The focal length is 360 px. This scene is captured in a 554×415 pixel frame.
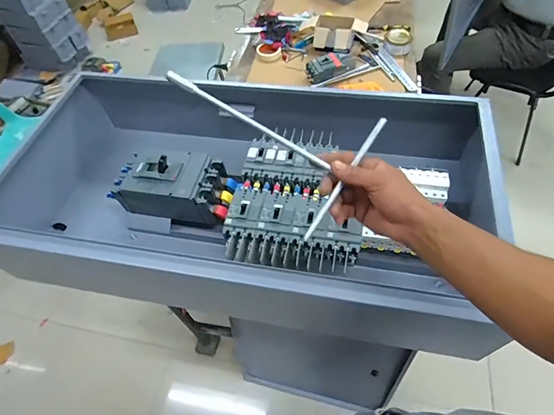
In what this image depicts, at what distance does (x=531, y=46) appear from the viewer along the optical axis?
149.5 centimetres

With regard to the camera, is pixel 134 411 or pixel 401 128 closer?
pixel 401 128

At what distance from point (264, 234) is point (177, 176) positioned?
0.904 ft

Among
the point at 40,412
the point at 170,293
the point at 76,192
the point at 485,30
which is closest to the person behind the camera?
the point at 170,293

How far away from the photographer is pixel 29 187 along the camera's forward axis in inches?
39.29

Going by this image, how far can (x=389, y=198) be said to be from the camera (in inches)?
15.92

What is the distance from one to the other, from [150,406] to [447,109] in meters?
2.040

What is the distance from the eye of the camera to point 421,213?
39.9 cm

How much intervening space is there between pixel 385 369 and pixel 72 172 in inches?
44.36

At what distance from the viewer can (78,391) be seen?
189.9 centimetres

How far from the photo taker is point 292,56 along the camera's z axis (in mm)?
1409

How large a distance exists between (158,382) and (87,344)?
0.436 metres

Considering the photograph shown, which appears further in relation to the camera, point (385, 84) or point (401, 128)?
point (385, 84)

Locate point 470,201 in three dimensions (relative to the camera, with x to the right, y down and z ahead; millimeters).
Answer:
(536, -18, 974)

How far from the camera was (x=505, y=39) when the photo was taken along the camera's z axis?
1552mm

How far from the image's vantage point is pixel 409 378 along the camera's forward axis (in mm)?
1411

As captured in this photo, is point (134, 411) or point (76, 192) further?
point (134, 411)

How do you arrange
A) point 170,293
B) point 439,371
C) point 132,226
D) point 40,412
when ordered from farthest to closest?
point 40,412 > point 439,371 > point 132,226 > point 170,293

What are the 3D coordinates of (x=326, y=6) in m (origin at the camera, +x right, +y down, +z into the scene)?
(0.229, -0.925, 1.647)

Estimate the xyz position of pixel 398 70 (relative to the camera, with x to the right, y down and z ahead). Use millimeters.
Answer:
(441, -500, 1290)

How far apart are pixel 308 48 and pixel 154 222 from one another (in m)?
0.931

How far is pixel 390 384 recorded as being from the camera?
3.510 feet
